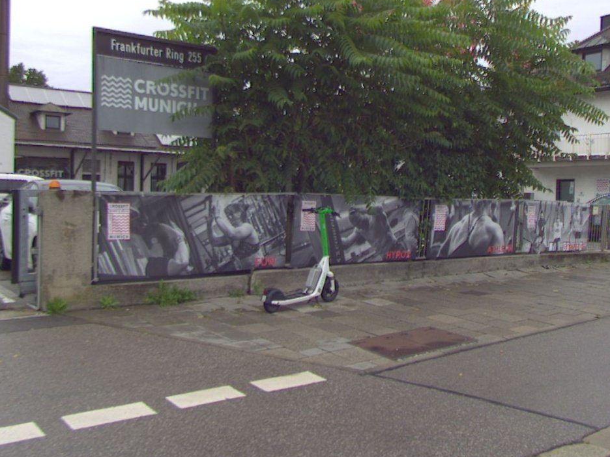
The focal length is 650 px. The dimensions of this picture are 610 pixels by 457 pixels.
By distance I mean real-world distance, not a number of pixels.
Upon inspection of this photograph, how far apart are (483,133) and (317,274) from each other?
14.6 ft

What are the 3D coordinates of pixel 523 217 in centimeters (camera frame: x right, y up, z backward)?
(430, 22, -1269)

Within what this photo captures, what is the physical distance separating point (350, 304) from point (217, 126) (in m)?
2.71

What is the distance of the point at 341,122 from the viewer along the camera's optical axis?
952 cm

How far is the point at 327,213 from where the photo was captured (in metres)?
7.96

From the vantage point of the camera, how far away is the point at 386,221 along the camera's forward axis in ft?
31.9

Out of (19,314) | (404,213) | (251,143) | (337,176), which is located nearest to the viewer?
(19,314)

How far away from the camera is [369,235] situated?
955cm

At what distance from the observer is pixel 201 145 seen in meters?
8.22

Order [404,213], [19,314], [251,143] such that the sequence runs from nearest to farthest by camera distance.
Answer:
[19,314] → [251,143] → [404,213]

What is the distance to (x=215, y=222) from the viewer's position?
799cm

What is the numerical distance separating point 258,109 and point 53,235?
277 cm

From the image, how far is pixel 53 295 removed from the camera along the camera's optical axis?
6827mm

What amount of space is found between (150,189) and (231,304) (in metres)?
1.65

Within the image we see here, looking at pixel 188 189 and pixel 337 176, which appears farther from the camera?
pixel 337 176

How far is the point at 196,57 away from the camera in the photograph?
8011mm

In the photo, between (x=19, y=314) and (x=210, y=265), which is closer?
(x=19, y=314)

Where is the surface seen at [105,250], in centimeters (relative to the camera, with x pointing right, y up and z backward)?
(-223, -23, -726)

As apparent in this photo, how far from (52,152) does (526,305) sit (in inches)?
1618

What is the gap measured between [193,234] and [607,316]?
5048mm

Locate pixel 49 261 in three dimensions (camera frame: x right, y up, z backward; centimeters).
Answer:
(-267, -33, -681)

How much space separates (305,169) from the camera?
8.88 m

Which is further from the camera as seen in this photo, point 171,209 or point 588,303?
point 588,303
